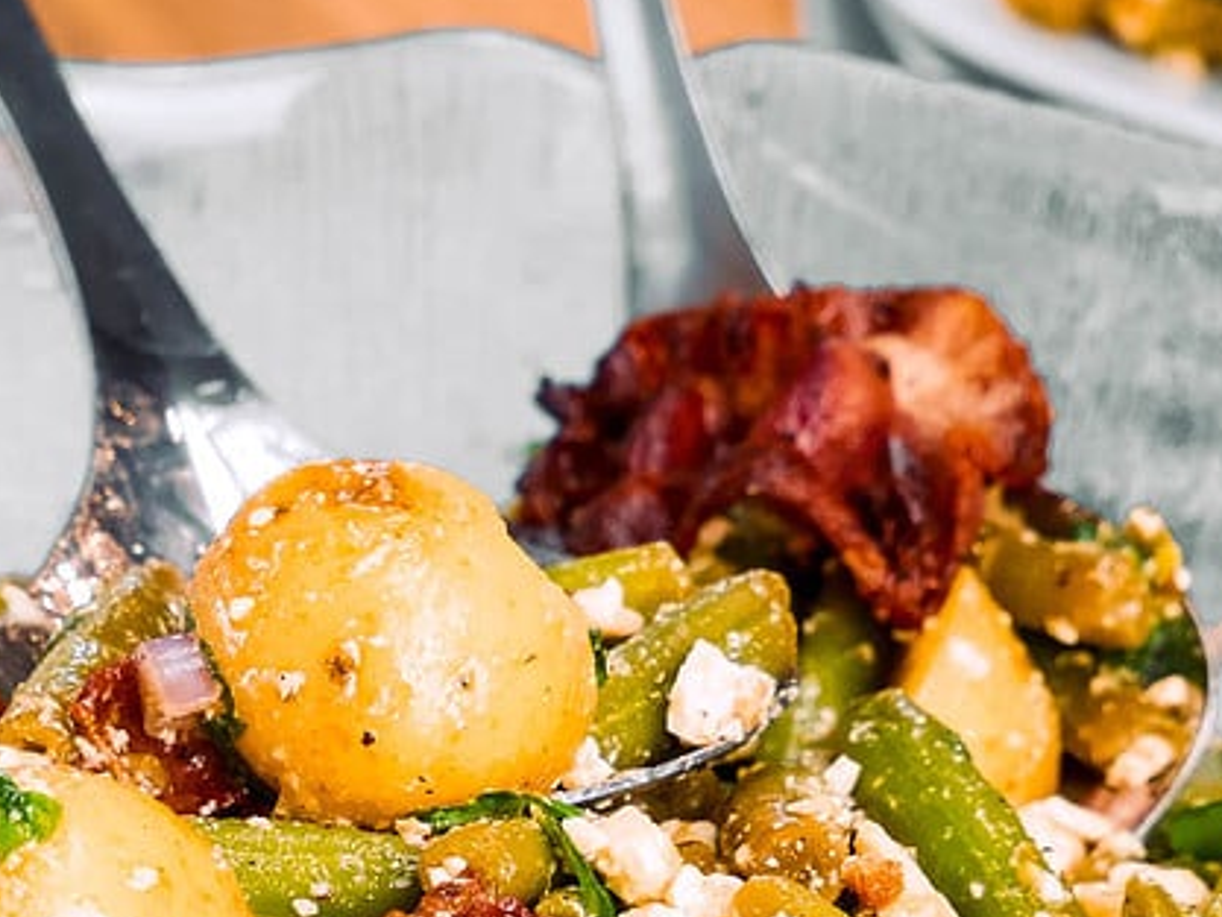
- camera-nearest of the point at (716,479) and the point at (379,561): the point at (379,561)
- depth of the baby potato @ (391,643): 46.3 cm
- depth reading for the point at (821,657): 52.9 cm
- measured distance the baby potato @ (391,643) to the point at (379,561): 0.8 cm
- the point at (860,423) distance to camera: 53.2 cm
